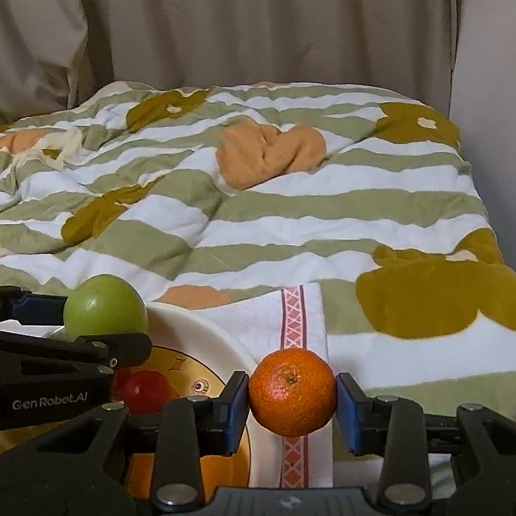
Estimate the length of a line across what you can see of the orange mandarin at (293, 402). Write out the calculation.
Real size ~ 3.2 cm
Edge pixels: (290, 347), (295, 438)
Size in pixels = sqrt((295 - 290)**2 + (438 - 347)**2) = 91 px
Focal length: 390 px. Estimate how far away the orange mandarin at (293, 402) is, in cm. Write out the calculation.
Depth = focal length * real size / size in pixels = 390 * 3.2 / 91 = 13.7 cm
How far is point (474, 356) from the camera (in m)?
0.350
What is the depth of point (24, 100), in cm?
100.3
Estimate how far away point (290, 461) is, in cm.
19.7
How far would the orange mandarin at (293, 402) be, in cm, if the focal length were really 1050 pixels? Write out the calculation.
Depth = focal length * real size / size in pixels = 1050 * 3.2 / 91 = 36.9 cm
